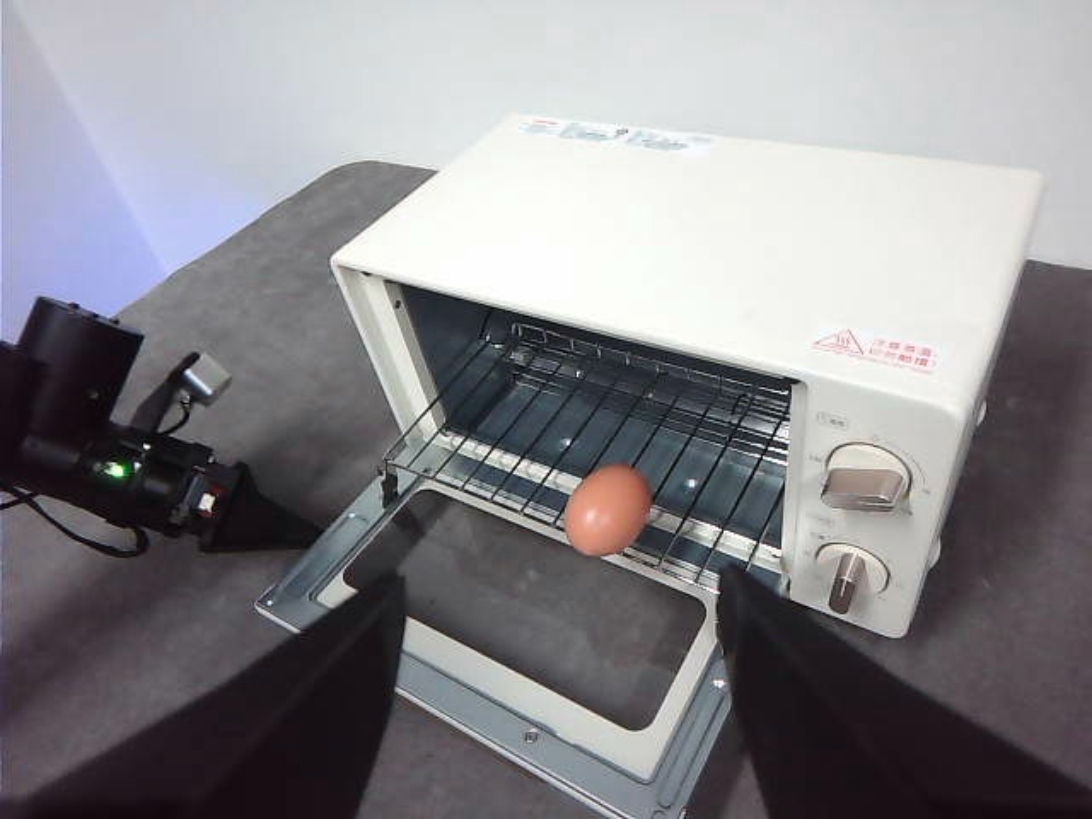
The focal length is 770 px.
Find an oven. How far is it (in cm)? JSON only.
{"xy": [760, 325], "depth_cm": 36.4}
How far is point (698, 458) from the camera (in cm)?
54.8
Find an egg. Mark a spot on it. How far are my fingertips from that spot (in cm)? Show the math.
Where the fingertips would meet: at (565, 591), depth ≈ 12.3 cm
Egg: at (608, 507), depth ≈ 44.1 cm
Ahead = object depth − fingertip depth = 44.1 − 12.3 = 31.8 cm
Right of the fingertips ≈ 2.7 cm
Down from the fingertips ≈ 2.8 cm
Distance = √(ahead² + right² + down²) = √(31.8² + 2.7² + 2.8²) = 32.0 cm
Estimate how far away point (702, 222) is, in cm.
43.5
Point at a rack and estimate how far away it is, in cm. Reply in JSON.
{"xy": [536, 408], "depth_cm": 61.4}
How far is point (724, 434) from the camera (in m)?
0.56
